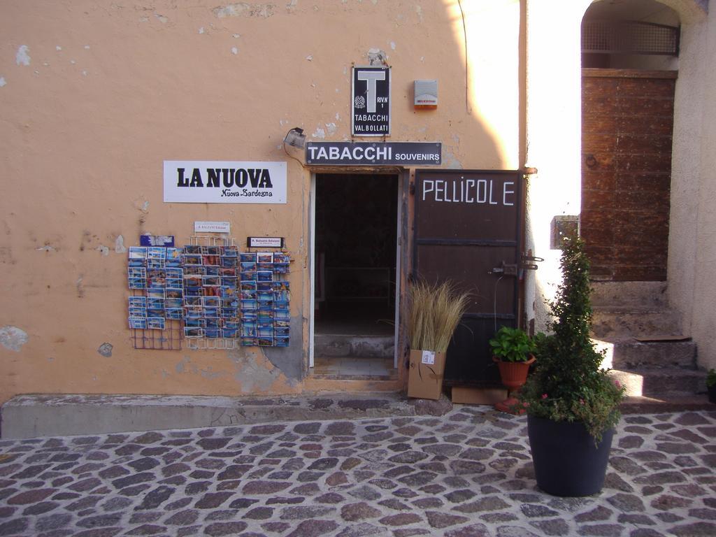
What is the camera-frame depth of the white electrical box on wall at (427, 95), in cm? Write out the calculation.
Edge pixels: (425, 79), (425, 108)
Physical size across the view ≈ 27.1 cm
Size in the image = 108 - 79 = 29 px
Focal length ≈ 600 px
Distance from the camera = focal length · physical size / size in the image = 600 · 27.1 / 29 = 560.7 cm
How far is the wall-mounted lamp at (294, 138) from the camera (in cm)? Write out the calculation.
Edge pixels: (283, 138), (305, 138)
Physical size across the view ≈ 21.0 cm
Size in the image = 305 - 283 = 22 px
Distance from the camera = focal length · physical size / size in the image = 600 · 21.0 / 22 = 572.7 cm
